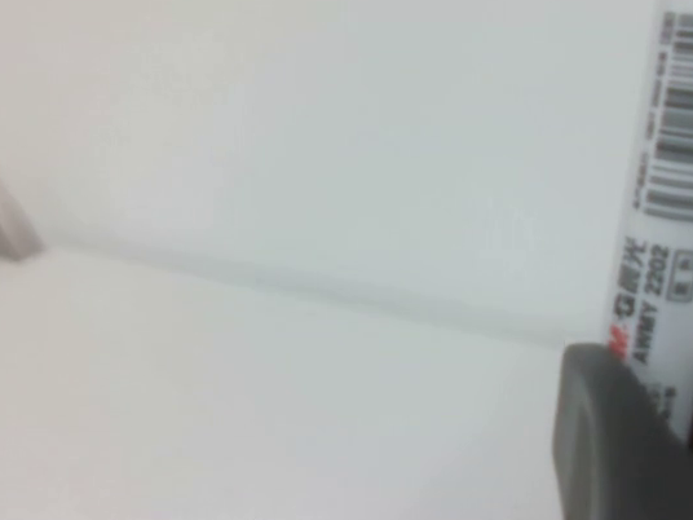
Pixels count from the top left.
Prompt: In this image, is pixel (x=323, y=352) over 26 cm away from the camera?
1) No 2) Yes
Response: 2

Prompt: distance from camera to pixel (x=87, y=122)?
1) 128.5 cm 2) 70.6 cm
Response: 2

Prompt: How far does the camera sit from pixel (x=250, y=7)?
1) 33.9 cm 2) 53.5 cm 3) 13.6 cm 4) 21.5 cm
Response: 2

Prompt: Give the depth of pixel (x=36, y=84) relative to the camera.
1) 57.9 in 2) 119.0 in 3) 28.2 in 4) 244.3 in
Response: 3

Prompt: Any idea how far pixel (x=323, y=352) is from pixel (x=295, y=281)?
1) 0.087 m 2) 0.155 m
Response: 1

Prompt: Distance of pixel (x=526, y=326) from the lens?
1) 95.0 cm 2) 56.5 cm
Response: 2

